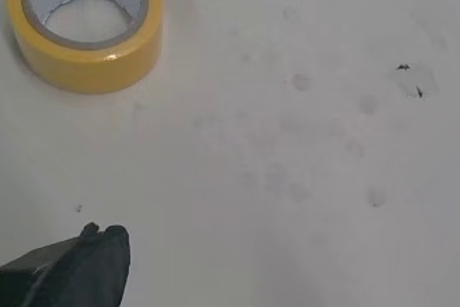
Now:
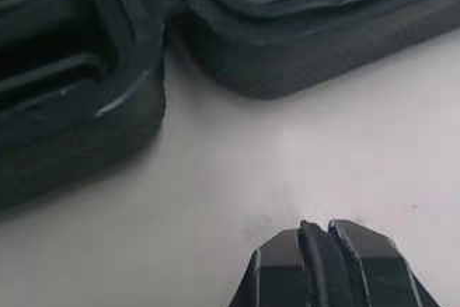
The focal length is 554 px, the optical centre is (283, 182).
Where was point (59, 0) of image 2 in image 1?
out of view
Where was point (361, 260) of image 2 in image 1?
on the gripper
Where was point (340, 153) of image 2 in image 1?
out of view
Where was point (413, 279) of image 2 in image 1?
on the gripper
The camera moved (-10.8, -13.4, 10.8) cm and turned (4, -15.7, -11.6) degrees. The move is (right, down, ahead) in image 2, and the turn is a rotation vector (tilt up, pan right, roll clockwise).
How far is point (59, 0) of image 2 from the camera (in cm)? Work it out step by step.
Match in image 1: out of view, so can't triangulate
Depth by eye ≈ 11.6 cm
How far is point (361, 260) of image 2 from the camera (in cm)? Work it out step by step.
Match in image 1: it moves with the camera, so can't triangulate
Depth by eye ≈ 7.4 cm
